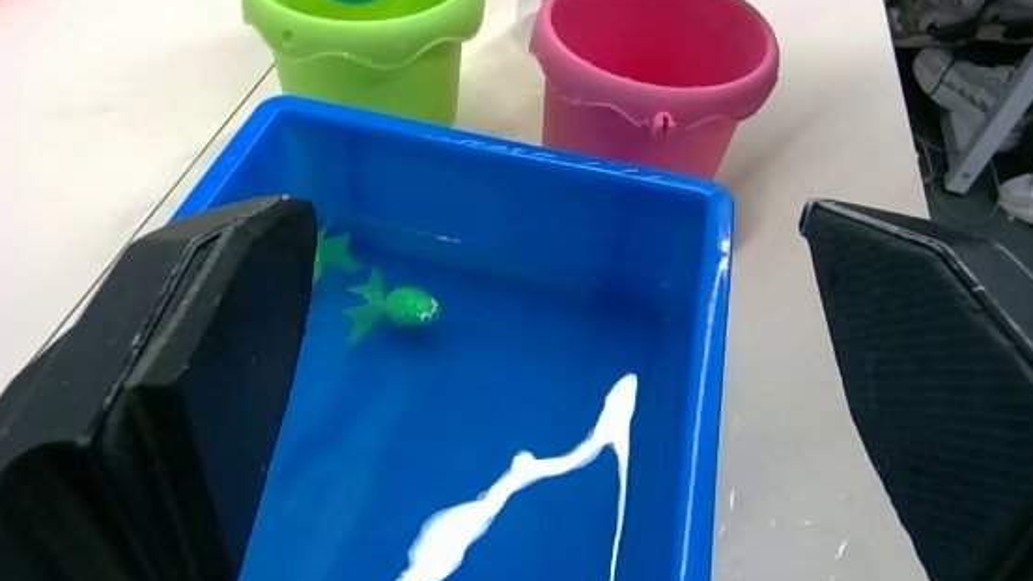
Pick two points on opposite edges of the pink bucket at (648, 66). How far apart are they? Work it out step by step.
Actual size ≈ 10.6 cm
Edge pixels: (530, 44), (770, 90)
Size in the image = √((770 - 530)² + (90 - 44)²) = 244 px
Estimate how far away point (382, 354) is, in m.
0.298
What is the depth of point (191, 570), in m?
0.067
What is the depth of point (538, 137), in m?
0.394
